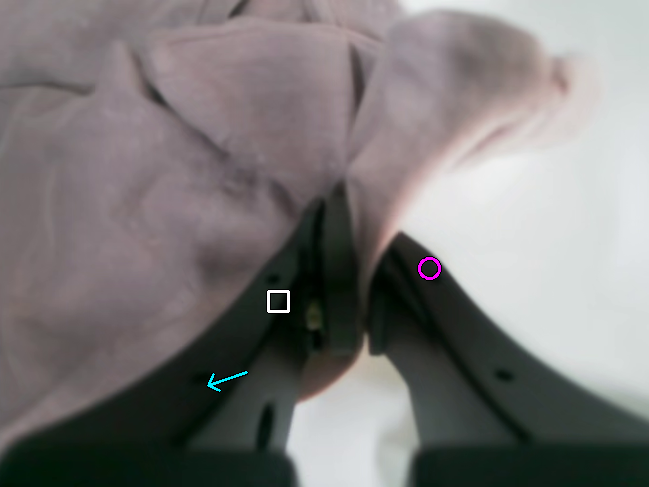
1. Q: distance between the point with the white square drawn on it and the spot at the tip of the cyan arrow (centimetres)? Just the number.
2.4
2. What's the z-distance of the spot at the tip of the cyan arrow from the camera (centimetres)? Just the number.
5.8
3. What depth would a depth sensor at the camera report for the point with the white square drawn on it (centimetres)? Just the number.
7.8
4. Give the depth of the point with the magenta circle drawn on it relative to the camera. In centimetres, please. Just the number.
8.6
